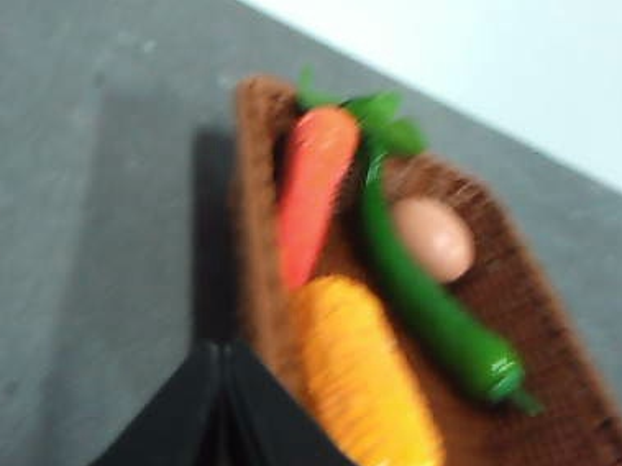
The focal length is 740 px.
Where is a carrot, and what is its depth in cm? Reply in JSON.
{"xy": [314, 191], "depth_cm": 38.6}
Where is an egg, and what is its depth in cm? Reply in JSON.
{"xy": [432, 238], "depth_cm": 43.9}
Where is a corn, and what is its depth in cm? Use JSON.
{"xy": [371, 379], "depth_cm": 26.3}
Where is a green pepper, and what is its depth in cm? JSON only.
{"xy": [422, 296], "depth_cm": 40.3}
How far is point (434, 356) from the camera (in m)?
0.394
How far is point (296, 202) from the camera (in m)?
0.380
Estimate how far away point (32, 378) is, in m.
0.279
